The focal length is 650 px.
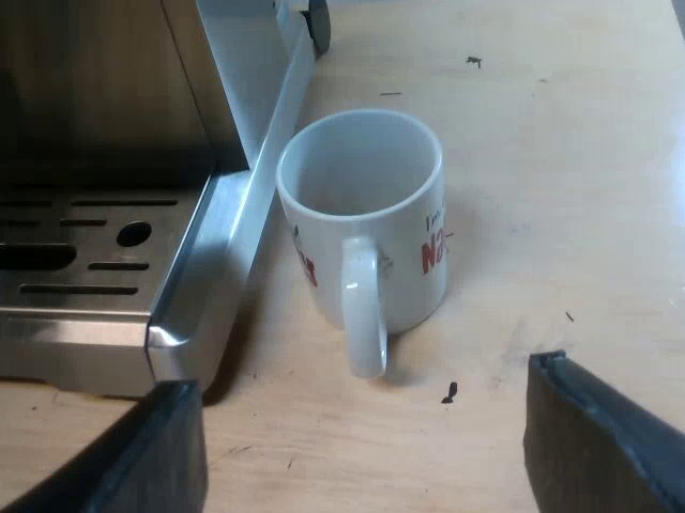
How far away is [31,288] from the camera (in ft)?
1.13

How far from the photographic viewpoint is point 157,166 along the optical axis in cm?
39.1

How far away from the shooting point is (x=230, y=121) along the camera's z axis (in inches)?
14.44

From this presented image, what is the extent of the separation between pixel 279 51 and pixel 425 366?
238 mm

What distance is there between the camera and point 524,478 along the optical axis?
0.30 m

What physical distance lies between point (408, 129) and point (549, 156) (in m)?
0.14

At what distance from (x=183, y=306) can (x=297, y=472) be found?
0.323 feet

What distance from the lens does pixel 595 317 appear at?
35.1 cm

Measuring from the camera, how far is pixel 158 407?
0.337 feet

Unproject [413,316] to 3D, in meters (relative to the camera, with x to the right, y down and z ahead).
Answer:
(0.033, 0.027, 0.354)

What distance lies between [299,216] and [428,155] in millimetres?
73

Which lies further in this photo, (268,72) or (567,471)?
(268,72)

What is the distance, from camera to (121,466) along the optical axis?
84mm

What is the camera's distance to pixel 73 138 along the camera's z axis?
15.18 inches

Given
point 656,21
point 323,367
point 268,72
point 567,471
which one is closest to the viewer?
point 567,471

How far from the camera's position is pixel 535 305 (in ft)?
1.19

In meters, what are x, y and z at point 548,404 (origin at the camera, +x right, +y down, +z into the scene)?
(0.031, 0.022, 0.105)

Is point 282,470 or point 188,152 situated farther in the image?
point 188,152

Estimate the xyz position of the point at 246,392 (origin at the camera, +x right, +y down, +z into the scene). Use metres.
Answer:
(-0.056, 0.067, 0.349)

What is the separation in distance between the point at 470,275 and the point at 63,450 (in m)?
0.24

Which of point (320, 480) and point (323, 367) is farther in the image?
point (323, 367)

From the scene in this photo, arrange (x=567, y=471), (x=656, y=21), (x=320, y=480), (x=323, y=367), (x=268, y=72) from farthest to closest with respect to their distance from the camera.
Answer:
(x=656, y=21)
(x=268, y=72)
(x=323, y=367)
(x=320, y=480)
(x=567, y=471)

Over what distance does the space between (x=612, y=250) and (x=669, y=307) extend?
4.6 centimetres
